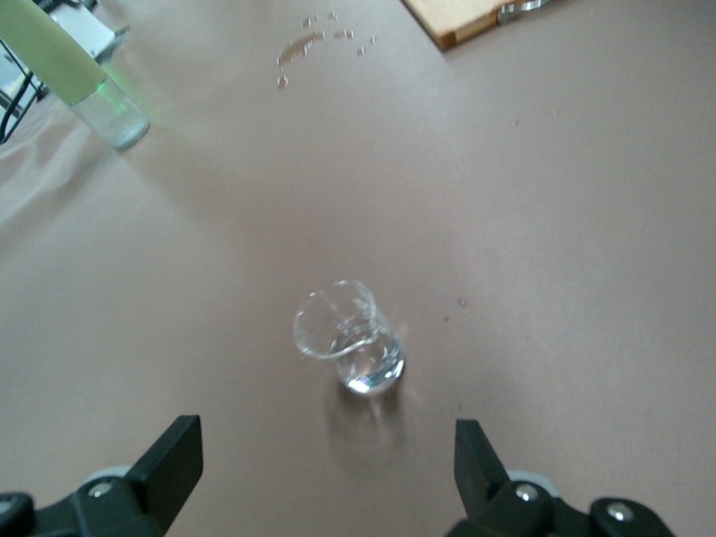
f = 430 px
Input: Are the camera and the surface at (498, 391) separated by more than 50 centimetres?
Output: No.
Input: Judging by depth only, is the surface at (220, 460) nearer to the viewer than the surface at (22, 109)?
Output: Yes.
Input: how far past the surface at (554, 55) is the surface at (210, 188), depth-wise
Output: 10.1 centimetres.
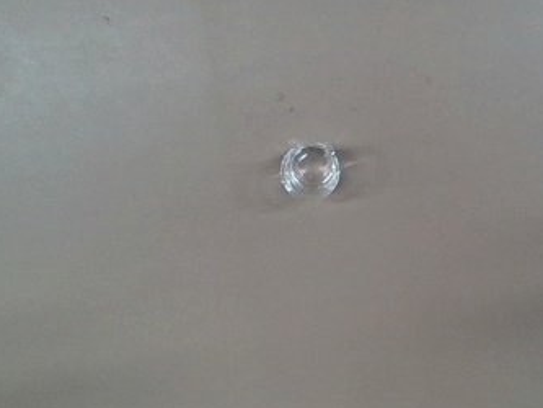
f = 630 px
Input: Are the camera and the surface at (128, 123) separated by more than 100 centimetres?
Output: No.
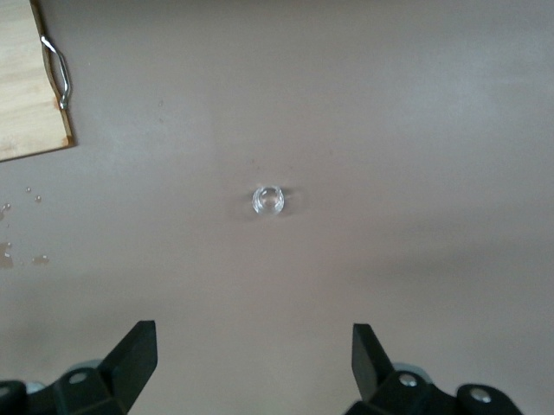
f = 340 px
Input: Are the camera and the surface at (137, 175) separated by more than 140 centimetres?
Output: No.
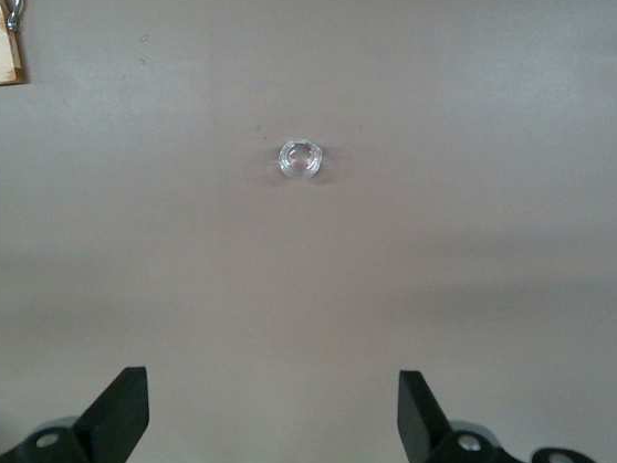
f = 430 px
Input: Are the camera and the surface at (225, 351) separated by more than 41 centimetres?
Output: Yes.
